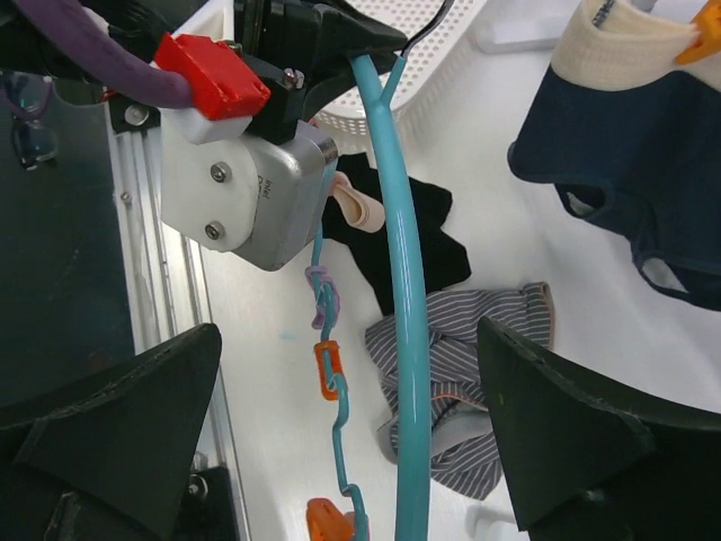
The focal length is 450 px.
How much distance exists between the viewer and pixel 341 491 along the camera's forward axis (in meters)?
0.415

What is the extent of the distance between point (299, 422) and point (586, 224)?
15.05 inches

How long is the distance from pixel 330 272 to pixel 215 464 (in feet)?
0.771

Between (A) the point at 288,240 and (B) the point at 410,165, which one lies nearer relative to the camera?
(A) the point at 288,240

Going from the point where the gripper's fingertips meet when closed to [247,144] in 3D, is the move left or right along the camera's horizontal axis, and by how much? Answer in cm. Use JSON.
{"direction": "left", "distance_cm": 2.5}

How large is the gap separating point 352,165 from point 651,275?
0.320 meters

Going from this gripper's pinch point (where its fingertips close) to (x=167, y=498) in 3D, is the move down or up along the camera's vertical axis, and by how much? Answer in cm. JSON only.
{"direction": "down", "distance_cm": 3.7}

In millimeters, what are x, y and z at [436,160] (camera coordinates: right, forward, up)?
(87, 522, 133)

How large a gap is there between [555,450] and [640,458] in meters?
0.029

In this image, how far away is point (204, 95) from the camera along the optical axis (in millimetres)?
96

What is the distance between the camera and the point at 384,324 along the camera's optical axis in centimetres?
45.0

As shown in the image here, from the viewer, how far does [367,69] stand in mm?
204

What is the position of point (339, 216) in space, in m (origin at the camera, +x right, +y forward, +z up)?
(-0.026, 0.502, 0.064)

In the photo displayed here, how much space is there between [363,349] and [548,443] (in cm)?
38.9

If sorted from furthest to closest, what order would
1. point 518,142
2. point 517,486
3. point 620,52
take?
point 518,142
point 620,52
point 517,486

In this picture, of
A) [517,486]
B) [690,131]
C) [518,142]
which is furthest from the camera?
[518,142]

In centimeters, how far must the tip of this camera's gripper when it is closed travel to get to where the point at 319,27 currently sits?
10.3

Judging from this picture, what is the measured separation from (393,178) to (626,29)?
0.474 ft

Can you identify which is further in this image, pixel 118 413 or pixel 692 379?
pixel 692 379

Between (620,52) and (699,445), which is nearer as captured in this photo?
(699,445)

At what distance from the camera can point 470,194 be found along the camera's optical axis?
511 mm

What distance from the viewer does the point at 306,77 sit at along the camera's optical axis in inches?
6.26

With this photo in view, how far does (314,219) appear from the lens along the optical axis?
146 millimetres

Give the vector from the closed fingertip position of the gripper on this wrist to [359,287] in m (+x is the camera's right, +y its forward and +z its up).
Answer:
(0.002, 0.344, 0.004)

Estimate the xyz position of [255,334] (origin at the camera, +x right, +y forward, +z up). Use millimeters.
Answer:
(-117, 486, -66)

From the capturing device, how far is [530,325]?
1.498ft

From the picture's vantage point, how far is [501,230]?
50.0 cm
